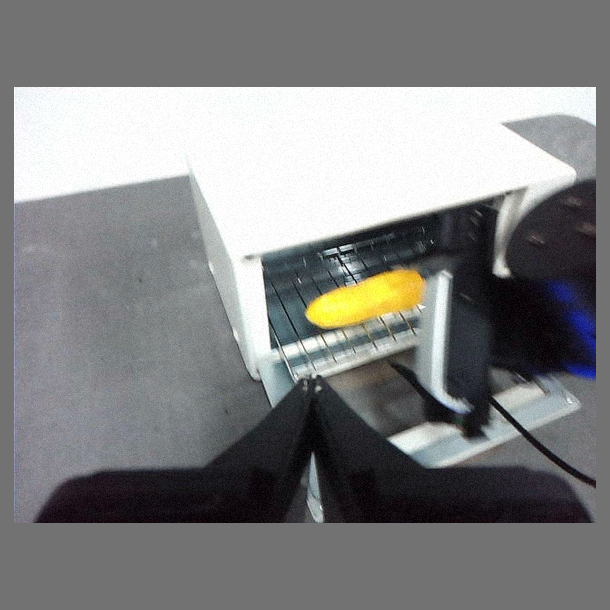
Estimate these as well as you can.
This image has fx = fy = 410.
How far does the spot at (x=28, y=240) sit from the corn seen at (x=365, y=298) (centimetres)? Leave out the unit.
56.7
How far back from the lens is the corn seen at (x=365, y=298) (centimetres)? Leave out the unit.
42.1
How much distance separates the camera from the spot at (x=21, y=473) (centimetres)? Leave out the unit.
40.4
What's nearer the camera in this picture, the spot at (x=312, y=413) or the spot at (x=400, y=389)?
spot at (x=312, y=413)
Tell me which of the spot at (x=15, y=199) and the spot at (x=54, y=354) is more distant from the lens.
spot at (x=15, y=199)
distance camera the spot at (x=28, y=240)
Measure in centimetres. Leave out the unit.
65.9
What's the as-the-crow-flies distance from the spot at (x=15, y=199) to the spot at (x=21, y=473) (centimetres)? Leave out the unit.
53.3
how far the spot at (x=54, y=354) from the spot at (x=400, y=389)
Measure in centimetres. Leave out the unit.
41.8
